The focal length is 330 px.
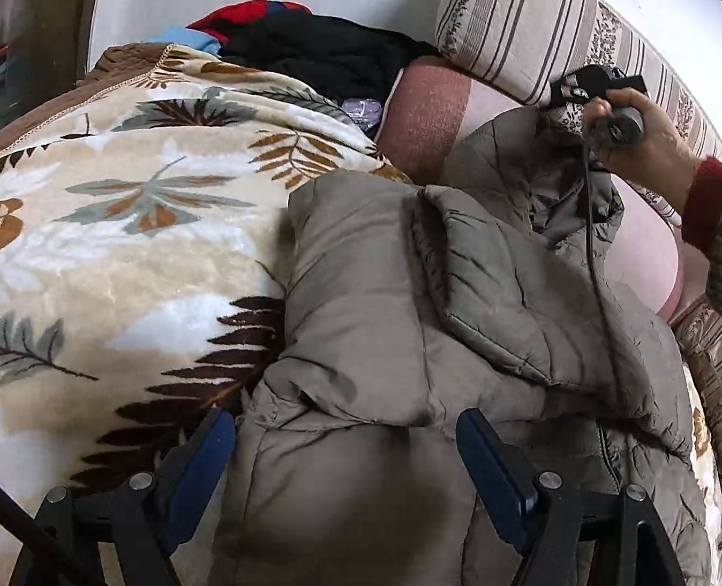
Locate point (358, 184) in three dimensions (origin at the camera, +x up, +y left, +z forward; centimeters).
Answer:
(7.3, 0.2, 21.3)

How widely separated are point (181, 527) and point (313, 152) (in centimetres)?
37.1

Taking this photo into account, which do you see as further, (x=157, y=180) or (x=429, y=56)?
(x=429, y=56)

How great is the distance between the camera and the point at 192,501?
0.215 feet

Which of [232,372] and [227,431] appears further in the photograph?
[232,372]

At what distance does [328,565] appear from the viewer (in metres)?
0.085

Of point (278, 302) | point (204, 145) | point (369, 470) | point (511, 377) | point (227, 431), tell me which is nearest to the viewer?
point (227, 431)

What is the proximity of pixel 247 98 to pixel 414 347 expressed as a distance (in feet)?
1.328

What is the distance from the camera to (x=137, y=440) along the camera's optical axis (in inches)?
4.39

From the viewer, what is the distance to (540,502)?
0.200ft

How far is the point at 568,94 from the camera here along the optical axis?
0.911 ft

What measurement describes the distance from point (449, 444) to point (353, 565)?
7.6 cm

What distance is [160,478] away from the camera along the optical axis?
63 millimetres

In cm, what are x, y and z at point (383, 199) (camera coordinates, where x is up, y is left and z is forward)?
(6.1, -1.5, 20.8)

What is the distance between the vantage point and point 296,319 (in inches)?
5.78

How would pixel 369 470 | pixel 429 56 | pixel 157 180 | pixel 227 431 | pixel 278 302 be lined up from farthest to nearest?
1. pixel 429 56
2. pixel 157 180
3. pixel 278 302
4. pixel 369 470
5. pixel 227 431

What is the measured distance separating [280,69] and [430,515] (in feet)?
1.874

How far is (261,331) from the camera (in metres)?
0.179

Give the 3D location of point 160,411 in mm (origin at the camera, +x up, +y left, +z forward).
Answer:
(-53, 93, 125)

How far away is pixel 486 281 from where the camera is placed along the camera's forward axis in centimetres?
14.8

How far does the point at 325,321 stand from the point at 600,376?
157 mm

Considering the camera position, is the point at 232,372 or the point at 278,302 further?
the point at 278,302
